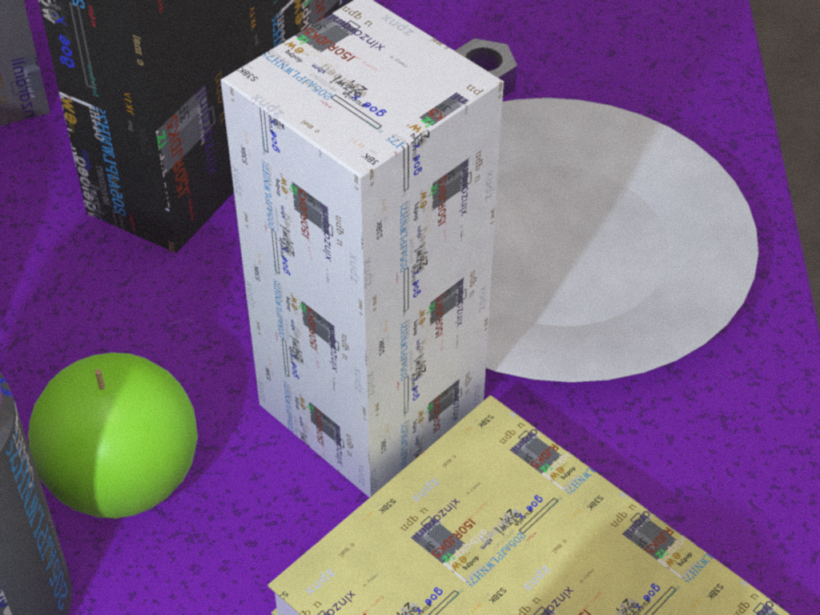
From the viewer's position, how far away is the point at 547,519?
1.977ft

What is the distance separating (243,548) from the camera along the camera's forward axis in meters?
0.62

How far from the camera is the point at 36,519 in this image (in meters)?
0.54

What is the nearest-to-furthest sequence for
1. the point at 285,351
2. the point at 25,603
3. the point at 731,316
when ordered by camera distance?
1. the point at 25,603
2. the point at 285,351
3. the point at 731,316

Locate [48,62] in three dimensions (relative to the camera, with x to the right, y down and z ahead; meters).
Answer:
(-0.201, -0.137, 0.829)

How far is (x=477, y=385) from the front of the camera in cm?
65.2

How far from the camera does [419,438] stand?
0.64m

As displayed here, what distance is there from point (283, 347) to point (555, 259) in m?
0.17

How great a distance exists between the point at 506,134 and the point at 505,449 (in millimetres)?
211

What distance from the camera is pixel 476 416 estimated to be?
637 mm

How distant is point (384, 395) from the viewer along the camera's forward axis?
59.3 centimetres

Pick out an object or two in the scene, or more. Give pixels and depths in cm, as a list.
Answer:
- box (366, 234): 51.7 cm

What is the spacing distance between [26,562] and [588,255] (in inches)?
12.39

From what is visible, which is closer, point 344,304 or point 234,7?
point 344,304

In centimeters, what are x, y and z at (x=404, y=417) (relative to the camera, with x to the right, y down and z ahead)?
(-0.2, 4.6, 61.6)

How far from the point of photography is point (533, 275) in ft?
2.35

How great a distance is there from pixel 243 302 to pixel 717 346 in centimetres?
22.4

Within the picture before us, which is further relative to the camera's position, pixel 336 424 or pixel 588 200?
pixel 588 200
